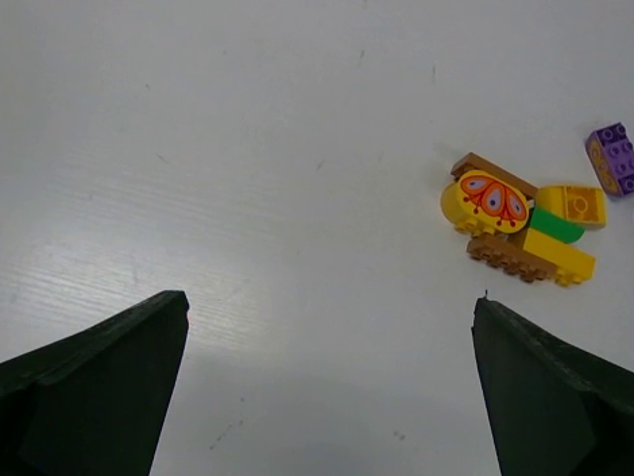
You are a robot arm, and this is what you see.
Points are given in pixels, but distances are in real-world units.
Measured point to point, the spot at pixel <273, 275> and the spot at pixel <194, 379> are 3.5 inches apart.
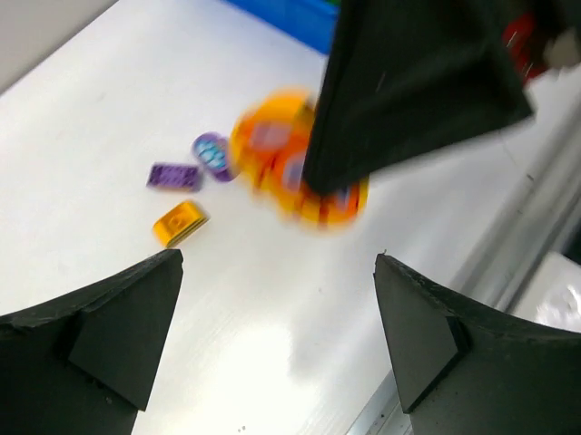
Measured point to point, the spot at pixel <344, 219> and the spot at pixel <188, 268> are 12.4 inches apart.
